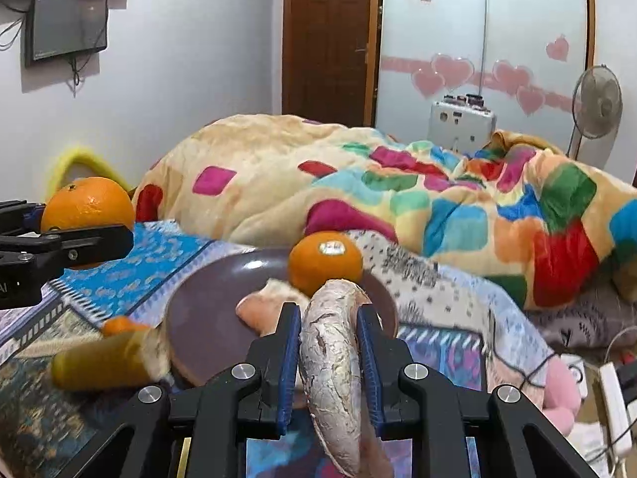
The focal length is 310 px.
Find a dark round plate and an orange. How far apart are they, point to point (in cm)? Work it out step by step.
Dark round plate: at (208, 339), depth ≈ 22.7 cm
Orange: at (324, 256), depth ≈ 25.2 cm
Difference across the image ≈ 11.5 cm
Depth difference = 25.2 − 22.7 = 2.5 cm
Total distance = √(difference across the image² + depth difference²) = √(11.5² + 2.5²) = 11.8 cm
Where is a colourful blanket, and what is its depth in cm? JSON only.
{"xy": [528, 218], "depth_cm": 49.6}
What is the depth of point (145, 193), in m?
0.693
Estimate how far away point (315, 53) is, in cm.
236.5
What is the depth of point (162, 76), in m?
1.366
